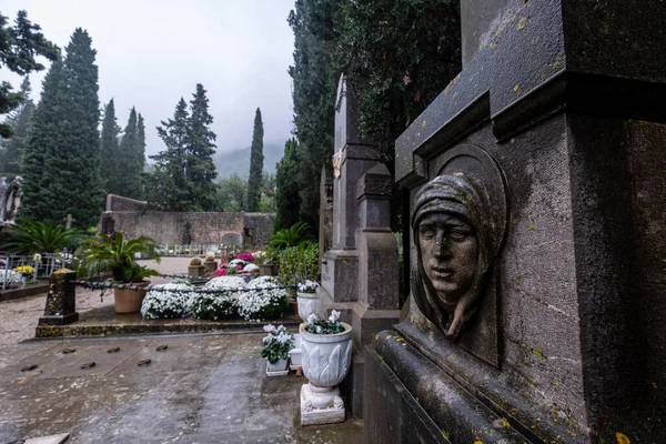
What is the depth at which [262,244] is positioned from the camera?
2608cm

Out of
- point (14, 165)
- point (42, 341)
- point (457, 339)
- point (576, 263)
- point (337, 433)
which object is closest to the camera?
point (576, 263)

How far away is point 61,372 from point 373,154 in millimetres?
4841

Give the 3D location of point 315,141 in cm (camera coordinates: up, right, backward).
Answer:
(221, -47, -793)

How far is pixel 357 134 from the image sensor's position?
3.96 metres

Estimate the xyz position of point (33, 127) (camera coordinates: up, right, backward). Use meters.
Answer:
(6.40, -20.17, -19.52)

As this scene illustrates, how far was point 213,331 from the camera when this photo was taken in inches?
209

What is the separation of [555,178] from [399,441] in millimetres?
1189

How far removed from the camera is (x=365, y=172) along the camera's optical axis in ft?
11.7

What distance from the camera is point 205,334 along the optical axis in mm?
5168

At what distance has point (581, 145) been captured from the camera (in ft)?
2.50

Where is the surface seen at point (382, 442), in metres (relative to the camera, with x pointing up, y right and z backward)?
(-1.06, 0.24, -1.40)

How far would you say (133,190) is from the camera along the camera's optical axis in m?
31.0

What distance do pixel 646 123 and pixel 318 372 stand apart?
271 cm

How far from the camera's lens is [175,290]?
227 inches

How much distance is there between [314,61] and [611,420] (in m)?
8.74

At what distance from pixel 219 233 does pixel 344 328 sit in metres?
25.4

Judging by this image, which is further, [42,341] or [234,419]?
[42,341]

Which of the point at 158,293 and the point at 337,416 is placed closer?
the point at 337,416

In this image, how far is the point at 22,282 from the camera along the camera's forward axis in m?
8.79

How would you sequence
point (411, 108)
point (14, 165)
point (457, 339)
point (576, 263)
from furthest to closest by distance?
point (14, 165), point (411, 108), point (457, 339), point (576, 263)

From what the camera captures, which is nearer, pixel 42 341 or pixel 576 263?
pixel 576 263

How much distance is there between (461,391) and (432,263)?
46 cm
